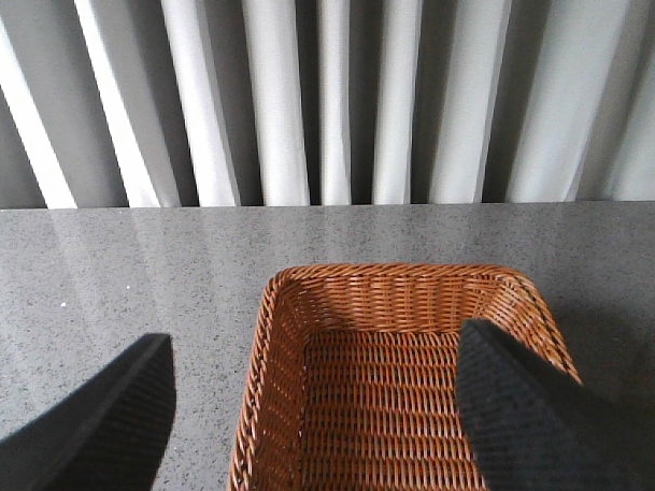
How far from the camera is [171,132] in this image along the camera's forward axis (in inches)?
26.98

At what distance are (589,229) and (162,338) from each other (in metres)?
0.656

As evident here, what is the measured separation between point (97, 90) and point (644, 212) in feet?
2.346

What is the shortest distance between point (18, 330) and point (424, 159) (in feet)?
1.656

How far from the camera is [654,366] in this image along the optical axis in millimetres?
482

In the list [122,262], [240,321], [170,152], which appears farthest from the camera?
[170,152]

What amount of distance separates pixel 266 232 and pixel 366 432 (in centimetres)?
31.5

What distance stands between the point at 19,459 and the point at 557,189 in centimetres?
71.1

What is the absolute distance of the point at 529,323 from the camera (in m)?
0.455

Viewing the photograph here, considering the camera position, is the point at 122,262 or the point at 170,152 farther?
the point at 170,152

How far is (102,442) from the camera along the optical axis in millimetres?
78

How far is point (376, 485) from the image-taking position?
38.9 centimetres

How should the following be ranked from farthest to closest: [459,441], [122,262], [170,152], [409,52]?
[170,152]
[122,262]
[409,52]
[459,441]

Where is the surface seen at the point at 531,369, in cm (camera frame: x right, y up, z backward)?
(3.4, -2.1, -8.9)

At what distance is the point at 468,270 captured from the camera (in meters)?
0.495

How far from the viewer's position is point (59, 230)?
685 millimetres

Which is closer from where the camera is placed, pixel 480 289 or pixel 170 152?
pixel 480 289

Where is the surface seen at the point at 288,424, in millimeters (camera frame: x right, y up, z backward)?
(-30, -139, -417)

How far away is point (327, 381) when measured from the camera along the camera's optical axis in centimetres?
46.5

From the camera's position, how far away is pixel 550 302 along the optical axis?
553 millimetres

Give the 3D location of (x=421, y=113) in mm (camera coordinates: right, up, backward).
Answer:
(117, 166, -655)

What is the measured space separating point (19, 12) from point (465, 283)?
55.8cm
